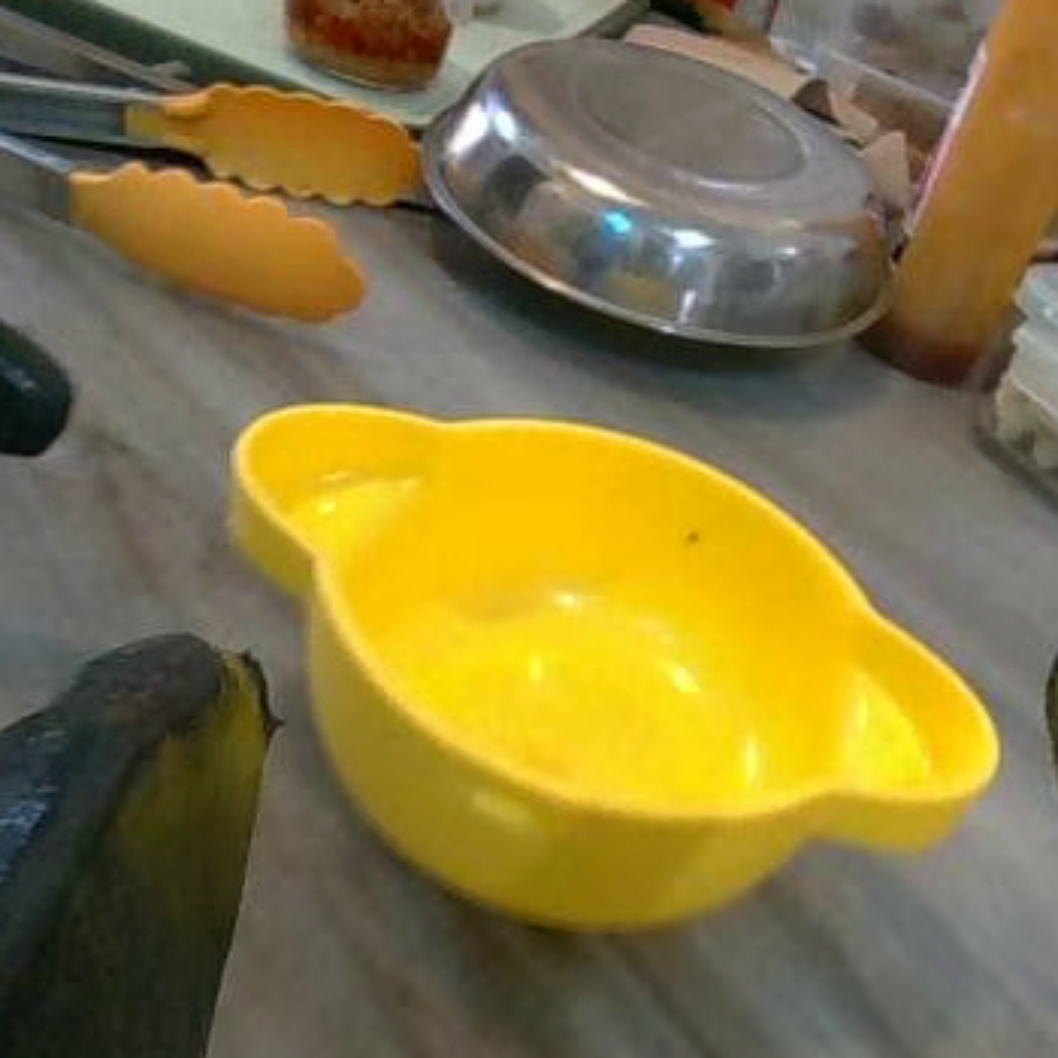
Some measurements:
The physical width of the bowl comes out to 12 cm.
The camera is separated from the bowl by 26 cm.
